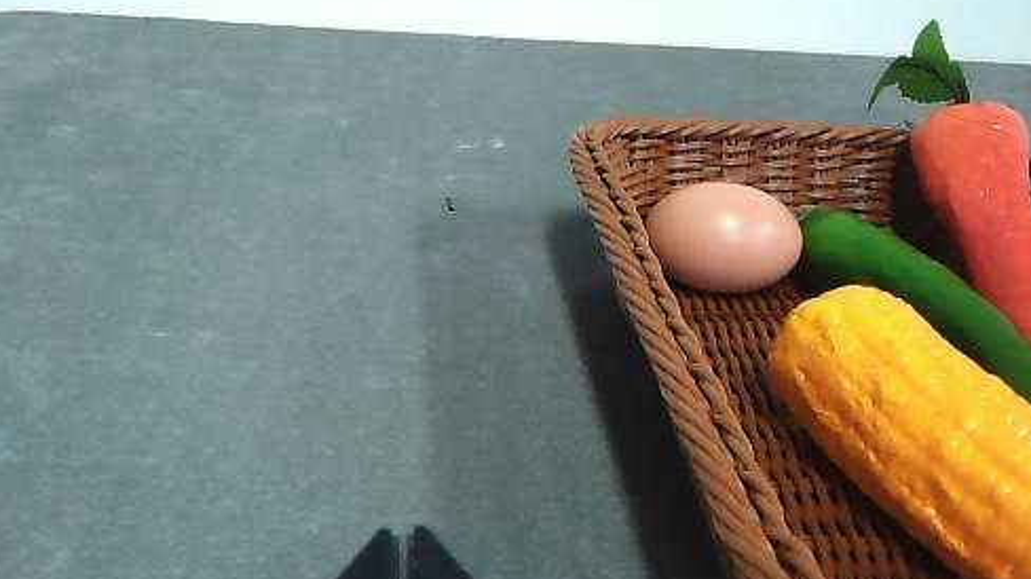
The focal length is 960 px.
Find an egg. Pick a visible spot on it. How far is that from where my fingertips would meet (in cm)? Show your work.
Where the fingertips would meet: at (411, 555), depth ≈ 12.3 cm
Egg: at (725, 237), depth ≈ 37.6 cm
Ahead = object depth − fingertip depth = 37.6 − 12.3 = 25.3 cm
Right of the fingertips ≈ 12.5 cm
Down from the fingertips ≈ -6.4 cm
Distance = √(ahead² + right² + down²) = √(25.3² + 12.5² + (-6.4)²) = 28.9 cm
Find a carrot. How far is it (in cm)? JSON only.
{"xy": [989, 206], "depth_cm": 36.4}
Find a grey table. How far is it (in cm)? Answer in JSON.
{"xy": [96, 408], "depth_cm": 33.3}
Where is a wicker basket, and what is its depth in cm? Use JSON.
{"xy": [708, 449], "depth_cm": 23.1}
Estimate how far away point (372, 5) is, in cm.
70.7
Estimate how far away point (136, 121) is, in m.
0.550
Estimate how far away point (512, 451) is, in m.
0.325
